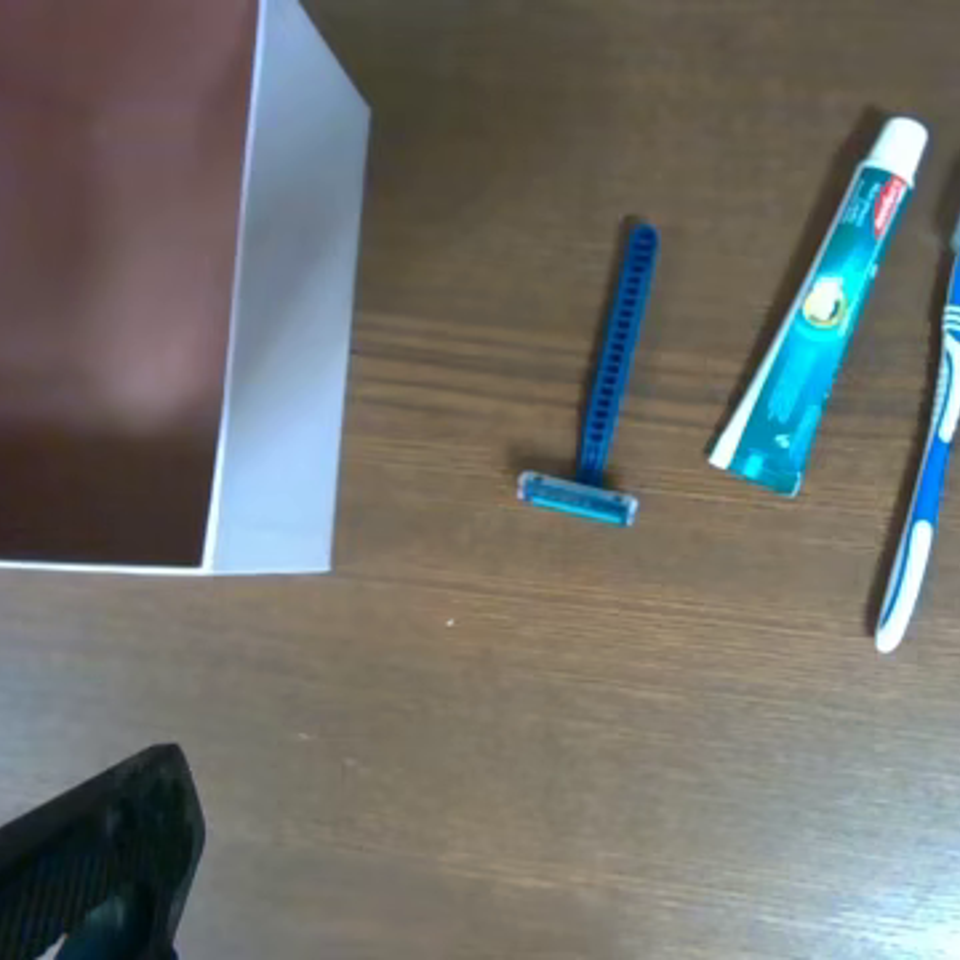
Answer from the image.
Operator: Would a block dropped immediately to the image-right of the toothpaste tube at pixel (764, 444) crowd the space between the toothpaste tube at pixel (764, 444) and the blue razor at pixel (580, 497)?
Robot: no
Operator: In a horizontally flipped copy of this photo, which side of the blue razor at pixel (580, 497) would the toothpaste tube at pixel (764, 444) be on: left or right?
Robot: left
